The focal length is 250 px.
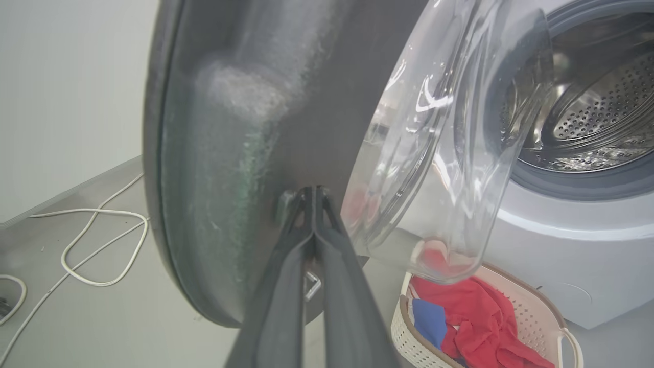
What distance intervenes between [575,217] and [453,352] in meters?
0.351

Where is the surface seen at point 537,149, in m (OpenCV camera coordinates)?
(0.664, -0.085, 0.761)

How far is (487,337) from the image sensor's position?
0.466 metres

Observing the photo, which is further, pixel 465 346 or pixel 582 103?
pixel 582 103

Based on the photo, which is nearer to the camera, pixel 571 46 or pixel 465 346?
pixel 465 346

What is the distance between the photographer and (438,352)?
0.393 meters

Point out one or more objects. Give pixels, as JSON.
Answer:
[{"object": "door", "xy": [230, 154]}]

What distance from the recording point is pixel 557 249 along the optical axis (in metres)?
0.495

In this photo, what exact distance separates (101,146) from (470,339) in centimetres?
97.5

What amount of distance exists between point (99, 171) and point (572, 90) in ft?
4.312

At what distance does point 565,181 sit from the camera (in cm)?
45.6

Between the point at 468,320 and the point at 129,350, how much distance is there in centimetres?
69.1

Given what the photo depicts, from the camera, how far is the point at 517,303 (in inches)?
20.51

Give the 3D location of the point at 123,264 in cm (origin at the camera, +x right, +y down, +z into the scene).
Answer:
(-51.4, 22.6, 62.9)

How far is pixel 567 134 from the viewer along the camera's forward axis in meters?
0.699

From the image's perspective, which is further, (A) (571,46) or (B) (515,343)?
(A) (571,46)

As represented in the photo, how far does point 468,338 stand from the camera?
46.4 cm

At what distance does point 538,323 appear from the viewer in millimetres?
484
